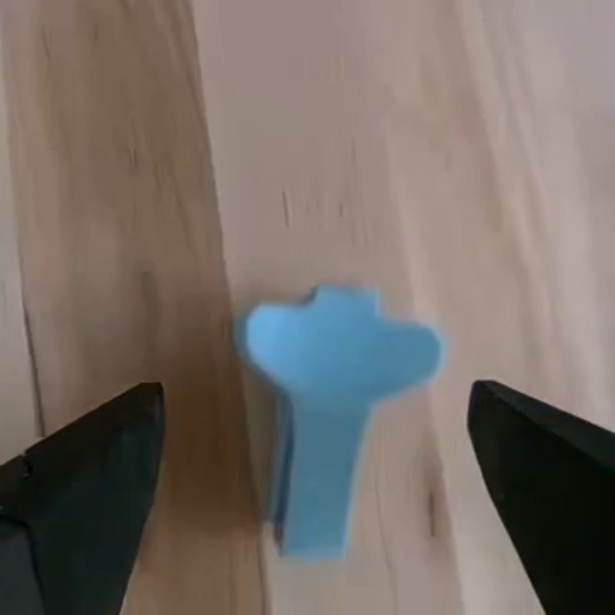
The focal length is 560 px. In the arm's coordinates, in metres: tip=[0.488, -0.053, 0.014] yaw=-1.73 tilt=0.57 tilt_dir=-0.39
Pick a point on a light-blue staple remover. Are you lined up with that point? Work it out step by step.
Light-blue staple remover: pixel (340, 356)
Going straight down, the gripper lands at: (327, 405)
Gap right in the picture: about 0.002 m
Gap up in the picture: about 0.009 m
Picture right, in the arm's axes = (cos(yaw), sin(yaw)) = (cos(-1.73), sin(-1.73)) = (-0.159, -0.987)
Picture up, in the arm's axes = (-sin(yaw), cos(yaw)) = (0.987, -0.159)
Move = gap right * picture right + gap up * picture up = 0.002 * (-0.159, -0.987) + 0.009 * (0.987, -0.159) = (0.009, -0.003) m
Target = tip + move = (0.488, -0.053) + (0.009, -0.003) = (0.497, -0.056) m
Length of the move = sqrt(0.009^2 + (-0.003)^2) = 0.009 m
Lined up (within 0.02 m)? 0.009 < 0.02, so yes
